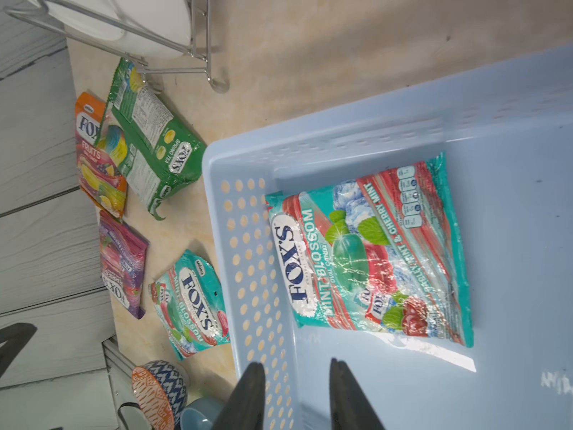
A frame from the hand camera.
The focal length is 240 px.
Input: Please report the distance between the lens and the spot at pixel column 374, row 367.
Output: 0.229 m
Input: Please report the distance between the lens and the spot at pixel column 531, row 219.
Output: 0.146 m
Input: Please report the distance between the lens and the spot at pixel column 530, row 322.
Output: 0.155 m
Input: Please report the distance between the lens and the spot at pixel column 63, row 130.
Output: 0.494 m
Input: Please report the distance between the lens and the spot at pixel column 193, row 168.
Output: 0.321 m
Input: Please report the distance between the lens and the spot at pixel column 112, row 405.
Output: 0.647 m
